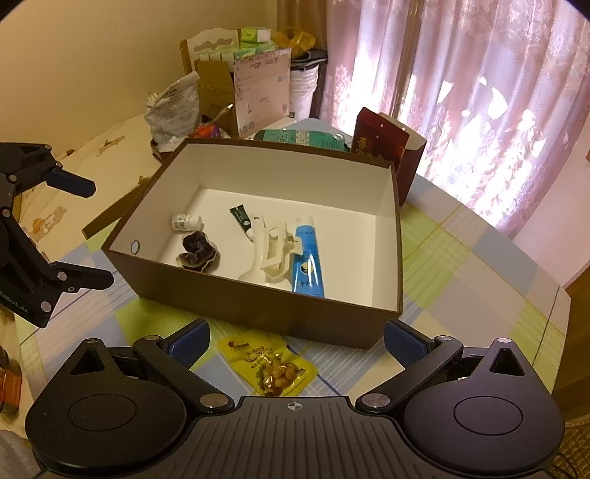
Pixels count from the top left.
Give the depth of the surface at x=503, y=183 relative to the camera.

1050 millimetres

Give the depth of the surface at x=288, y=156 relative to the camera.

404 millimetres

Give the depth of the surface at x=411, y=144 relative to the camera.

366 millimetres

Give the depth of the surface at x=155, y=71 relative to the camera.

1214 millimetres

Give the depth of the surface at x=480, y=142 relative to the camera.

1040 millimetres

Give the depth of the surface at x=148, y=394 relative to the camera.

54 millimetres

